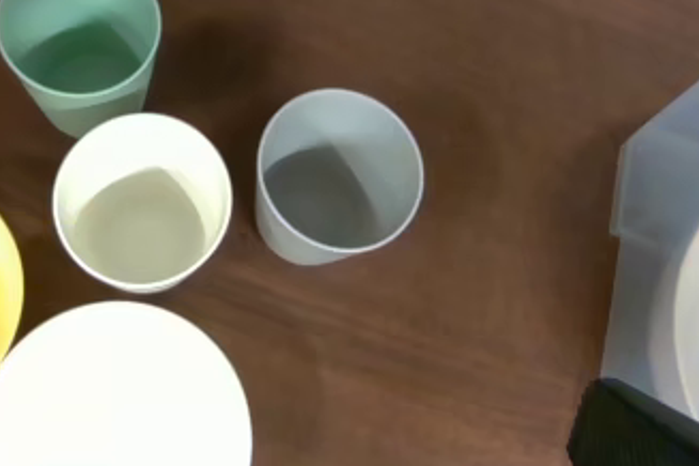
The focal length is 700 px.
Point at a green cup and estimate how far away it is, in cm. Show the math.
Location: (80, 20)
Endpoints: (12, 67), (157, 5)
Apparent span = √((157 - 12)² + (67 - 5)²) = 158 px
True span ≈ 8.0 cm
Depth = focal length × true span / apparent span = 700 × 8.0 / 158 = 35.4 cm
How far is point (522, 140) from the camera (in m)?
0.426
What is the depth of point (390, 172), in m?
0.345
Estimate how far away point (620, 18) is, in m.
0.466
